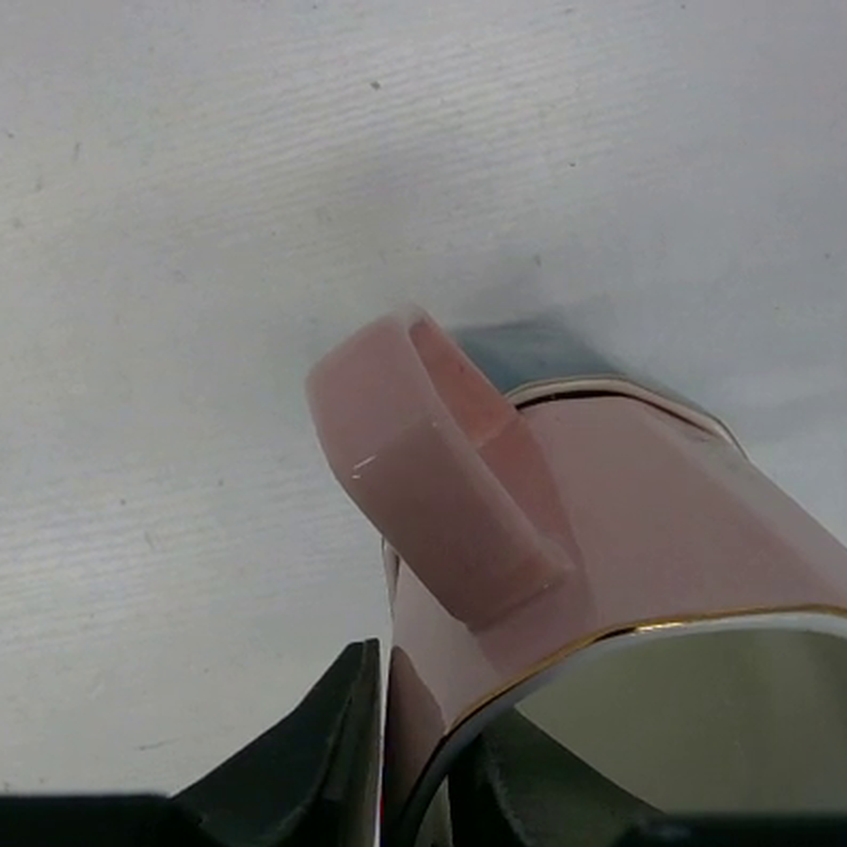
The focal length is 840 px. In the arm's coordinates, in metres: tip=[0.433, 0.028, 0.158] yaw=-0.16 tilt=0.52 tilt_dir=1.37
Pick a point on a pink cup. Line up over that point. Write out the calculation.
Pink cup: pixel (675, 555)
Spot straight below the gripper: (406, 626)
Error right in the image ≈ 0.034 m
Error up in the image ≈ 0.028 m
Image right, in the arm's axes = (cos(yaw), sin(yaw)) = (cos(-0.16), sin(-0.16)) = (0.987, -0.159)
Image up, in the arm's axes = (-sin(yaw), cos(yaw)) = (0.159, 0.987)
Move = error right · image right + error up · image up = 0.034 · (0.987, -0.159) + 0.028 · (0.159, 0.987) = (0.038, 0.022) m
Goal = tip + move = (0.433, 0.028) + (0.038, 0.022) = (0.471, 0.050) m
Distance to move = √(0.038² + 0.022²) = 0.044 m
Lined up already (within 0.02 m)? 0.044 ≥ 0.02, so no
